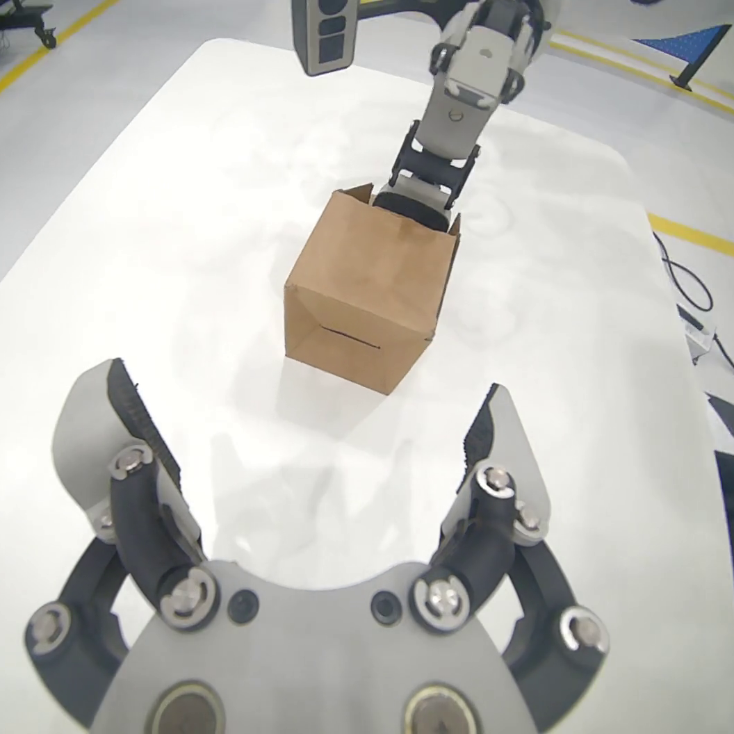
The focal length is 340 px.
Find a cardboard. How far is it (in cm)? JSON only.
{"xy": [364, 289], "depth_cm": 17.8}
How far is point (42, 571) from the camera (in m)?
0.169
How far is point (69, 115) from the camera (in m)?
1.294
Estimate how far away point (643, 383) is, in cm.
27.1
